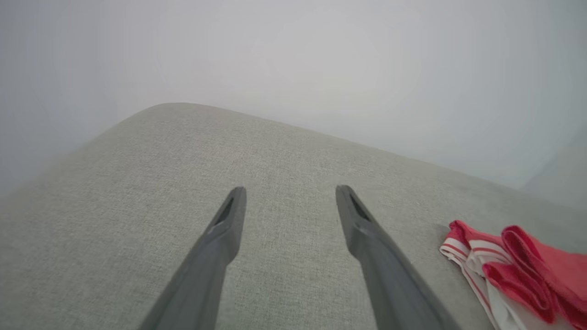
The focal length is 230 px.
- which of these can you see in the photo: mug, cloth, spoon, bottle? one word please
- cloth
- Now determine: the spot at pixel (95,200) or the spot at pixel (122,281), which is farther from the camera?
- the spot at pixel (95,200)
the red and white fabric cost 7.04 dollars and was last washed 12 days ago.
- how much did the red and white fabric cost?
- 7.04 dollars
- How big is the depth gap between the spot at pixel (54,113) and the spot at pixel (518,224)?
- about 13.2 inches
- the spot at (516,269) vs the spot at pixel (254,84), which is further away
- the spot at pixel (254,84)
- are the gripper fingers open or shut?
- open, spread apart
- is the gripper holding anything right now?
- no, the gripper is open and there's nothing between its fingers.
